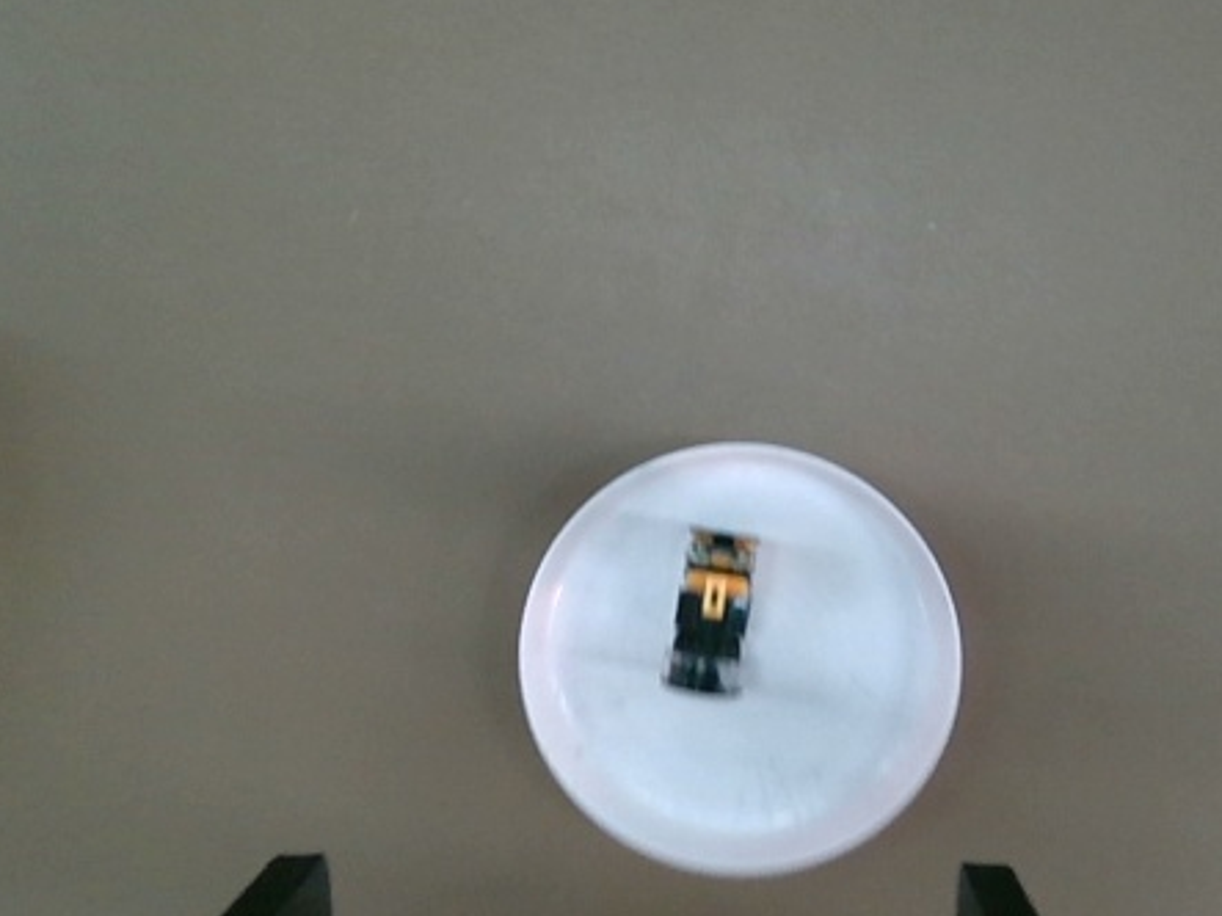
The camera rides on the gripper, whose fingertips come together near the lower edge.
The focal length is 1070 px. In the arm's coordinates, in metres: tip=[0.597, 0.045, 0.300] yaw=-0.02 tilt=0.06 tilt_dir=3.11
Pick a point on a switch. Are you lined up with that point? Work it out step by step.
Switch: at (718, 611)
Going straight down, the gripper lands at: (731, 565)
Offset right in the picture ~ -0.006 m
Offset up in the picture ~ -0.019 m
Picture right, in the arm's axes = (cos(yaw), sin(yaw)) = (cos(-0.02), sin(-0.02)) = (1.000, -0.020)
Picture up, in the arm's axes = (-sin(yaw), cos(yaw)) = (0.020, 1.000)
Move = offset right * picture right + offset up * picture up = -0.006 * (1.000, -0.020) + (-0.019) * (0.020, 1.000) = (-0.006, -0.019) m
Target = tip + move = (0.597, 0.045) + (-0.006, -0.019) = (0.591, 0.026) m
Length of the move = sqrt((-0.006)**2 + (-0.019)**2) = 0.01992 m
Lined up (within 0.02 m)? 0.01992 < 0.02, so yes
